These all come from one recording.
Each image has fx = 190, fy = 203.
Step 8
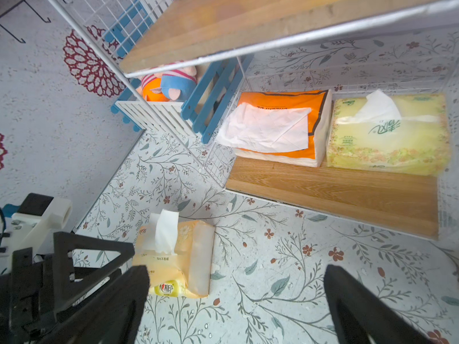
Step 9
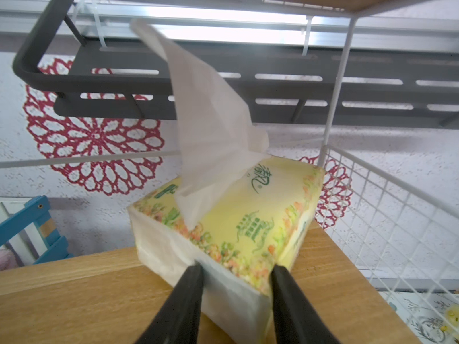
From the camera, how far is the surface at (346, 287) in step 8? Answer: about 80 mm
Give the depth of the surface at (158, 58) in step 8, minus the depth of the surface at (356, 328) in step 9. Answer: 50 mm
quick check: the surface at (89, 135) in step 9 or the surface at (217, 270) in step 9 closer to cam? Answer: the surface at (217, 270) in step 9
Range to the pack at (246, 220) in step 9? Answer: about 100 mm
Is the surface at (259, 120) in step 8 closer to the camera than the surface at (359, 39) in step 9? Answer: no
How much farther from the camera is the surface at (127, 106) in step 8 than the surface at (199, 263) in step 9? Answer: 435 mm
